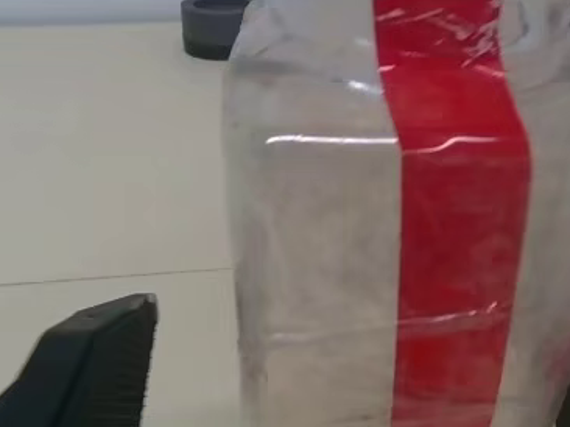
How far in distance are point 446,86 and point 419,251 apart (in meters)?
0.019

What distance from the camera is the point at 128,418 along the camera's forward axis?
0.082 meters

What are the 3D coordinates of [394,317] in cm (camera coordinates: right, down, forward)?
(1.2, 1.1, 6.5)

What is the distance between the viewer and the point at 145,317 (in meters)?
0.094

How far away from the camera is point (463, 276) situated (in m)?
0.064

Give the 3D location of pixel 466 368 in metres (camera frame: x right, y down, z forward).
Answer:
(0.020, 0.018, 0.068)

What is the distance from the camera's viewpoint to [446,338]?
0.066 m

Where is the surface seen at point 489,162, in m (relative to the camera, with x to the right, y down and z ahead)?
(0.020, -0.005, 0.060)

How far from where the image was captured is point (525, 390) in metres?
0.073

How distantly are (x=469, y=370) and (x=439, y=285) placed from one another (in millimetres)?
12

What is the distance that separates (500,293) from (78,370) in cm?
4.8

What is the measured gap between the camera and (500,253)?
0.063 meters

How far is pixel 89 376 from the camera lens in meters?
0.069

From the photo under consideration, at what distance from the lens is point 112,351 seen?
0.256ft

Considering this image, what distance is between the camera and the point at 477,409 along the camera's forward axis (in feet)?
0.230
